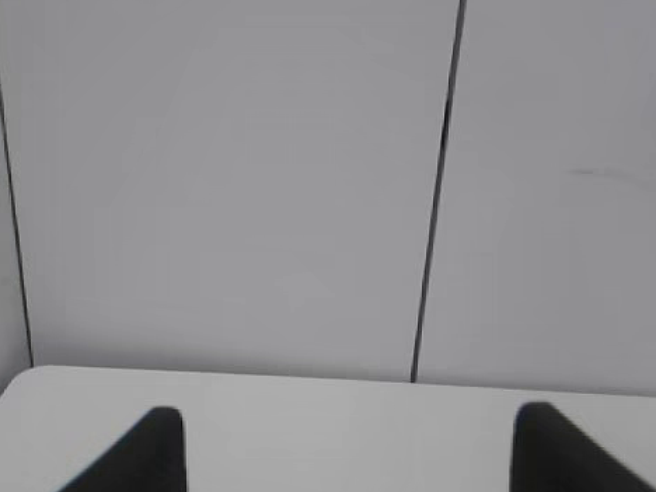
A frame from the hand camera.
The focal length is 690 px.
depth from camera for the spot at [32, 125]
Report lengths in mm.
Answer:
598 mm
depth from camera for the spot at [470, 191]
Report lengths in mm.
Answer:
611 mm
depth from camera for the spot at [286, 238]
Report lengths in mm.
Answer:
637 mm
